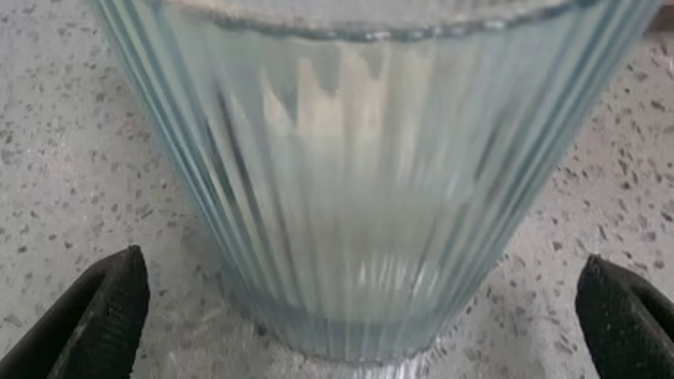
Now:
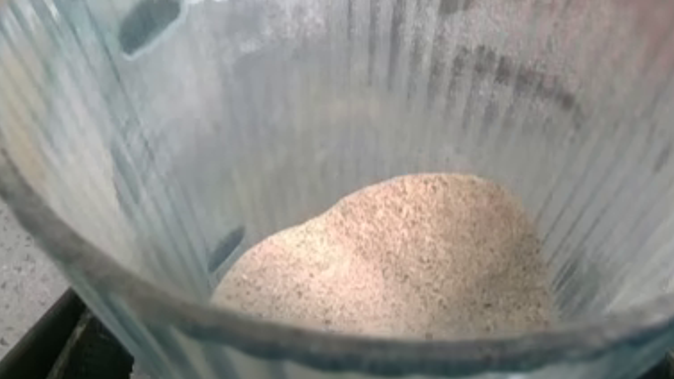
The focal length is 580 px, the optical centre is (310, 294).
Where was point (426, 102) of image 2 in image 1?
out of view
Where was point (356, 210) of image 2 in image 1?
hidden
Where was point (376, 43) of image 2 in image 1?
out of view
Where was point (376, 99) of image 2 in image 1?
out of view
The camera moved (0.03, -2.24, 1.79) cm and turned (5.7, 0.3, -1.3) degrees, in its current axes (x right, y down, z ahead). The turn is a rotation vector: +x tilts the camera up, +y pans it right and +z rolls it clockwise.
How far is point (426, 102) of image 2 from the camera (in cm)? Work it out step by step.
Same point in image 1: out of view, so can't triangulate
Depth ≈ 13.2 cm
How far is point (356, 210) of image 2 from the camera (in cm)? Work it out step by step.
Same point in image 1: hidden, so can't triangulate
Depth ≈ 15.5 cm
